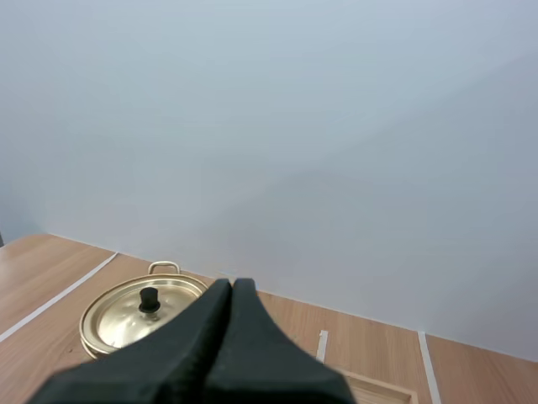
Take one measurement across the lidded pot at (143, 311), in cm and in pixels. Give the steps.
Actual size ≈ 16.5 cm
Opposite edges: (81, 340), (188, 276)
Apparent size = √((188 − 81)² + (340 − 276)²) = 125 px
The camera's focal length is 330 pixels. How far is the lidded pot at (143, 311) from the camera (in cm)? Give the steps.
Distance from the camera = focal length × actual size ÷ apparent size = 330 × 16.5 ÷ 125 = 43.6 cm
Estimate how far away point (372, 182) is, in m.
0.497
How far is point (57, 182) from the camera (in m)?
0.665
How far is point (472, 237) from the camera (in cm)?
48.8
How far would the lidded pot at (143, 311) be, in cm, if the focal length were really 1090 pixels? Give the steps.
Distance from the camera = focal length × actual size ÷ apparent size = 1090 × 16.5 ÷ 125 = 143.9 cm
